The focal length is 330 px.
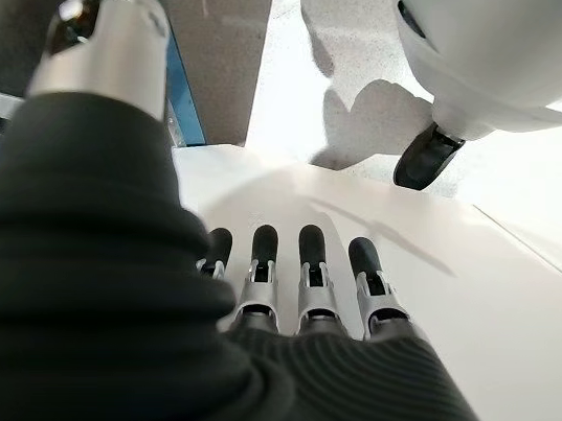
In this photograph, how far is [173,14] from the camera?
22.64 inches

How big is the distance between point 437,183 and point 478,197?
0.07 metres

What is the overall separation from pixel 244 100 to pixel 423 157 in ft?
1.07

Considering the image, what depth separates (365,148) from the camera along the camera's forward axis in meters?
0.58

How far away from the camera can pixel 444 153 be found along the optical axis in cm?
50.4

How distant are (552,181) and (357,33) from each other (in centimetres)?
38.6

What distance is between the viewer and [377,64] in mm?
524

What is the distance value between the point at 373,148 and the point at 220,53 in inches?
12.84

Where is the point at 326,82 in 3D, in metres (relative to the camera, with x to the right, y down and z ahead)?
(0.079, -0.225, 0.554)

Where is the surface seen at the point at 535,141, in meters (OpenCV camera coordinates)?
(0.403, -0.112, 0.531)

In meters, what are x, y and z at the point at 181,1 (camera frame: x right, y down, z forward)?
(-0.179, -0.379, 0.563)

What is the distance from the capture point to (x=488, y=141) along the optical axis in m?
0.55

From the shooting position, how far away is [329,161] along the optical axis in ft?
1.98

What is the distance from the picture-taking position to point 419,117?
54.4 centimetres

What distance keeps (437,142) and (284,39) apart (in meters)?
0.31

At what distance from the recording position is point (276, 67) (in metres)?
0.56

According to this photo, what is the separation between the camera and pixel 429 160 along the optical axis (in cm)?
51.7

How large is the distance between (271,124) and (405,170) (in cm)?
24.9
